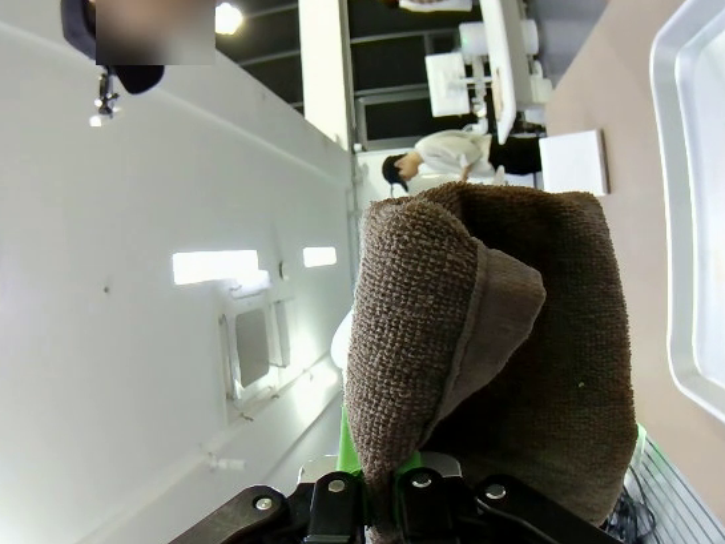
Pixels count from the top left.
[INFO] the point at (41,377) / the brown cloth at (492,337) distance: 2.03 m.
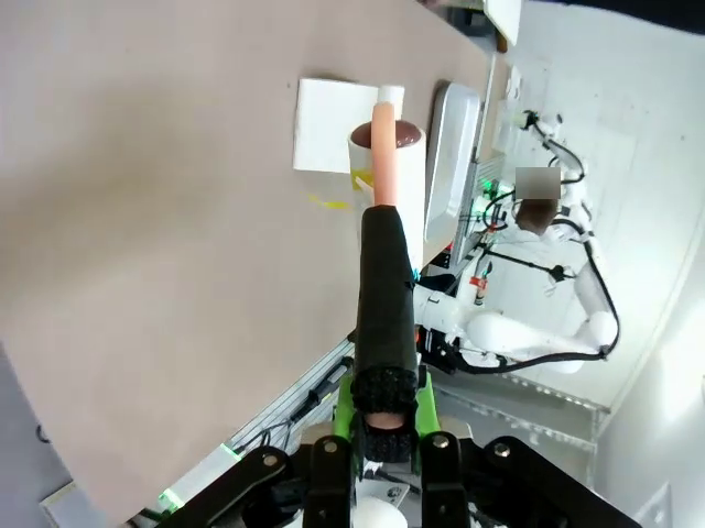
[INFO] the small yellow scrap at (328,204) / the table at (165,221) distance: 0.26 m.
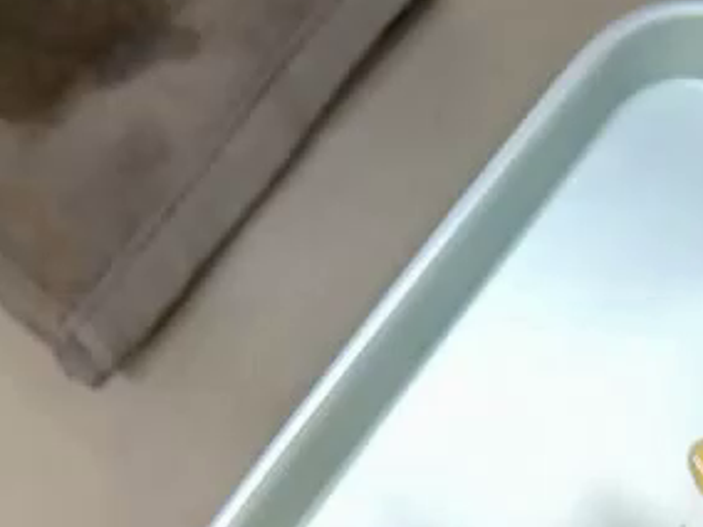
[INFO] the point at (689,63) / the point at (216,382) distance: 0.17 m.
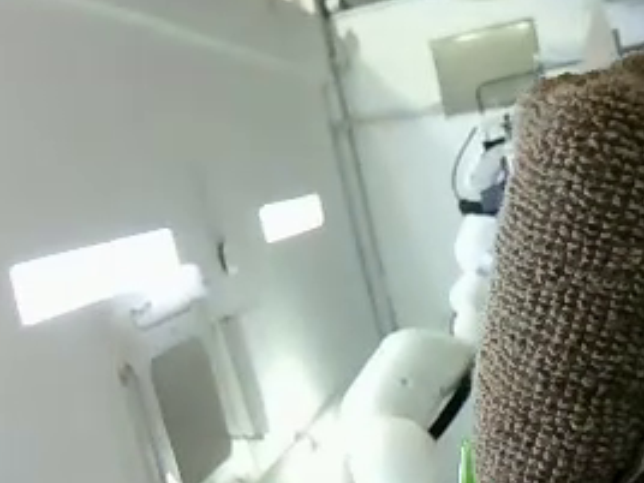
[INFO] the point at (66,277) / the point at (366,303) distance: 3.17 m.
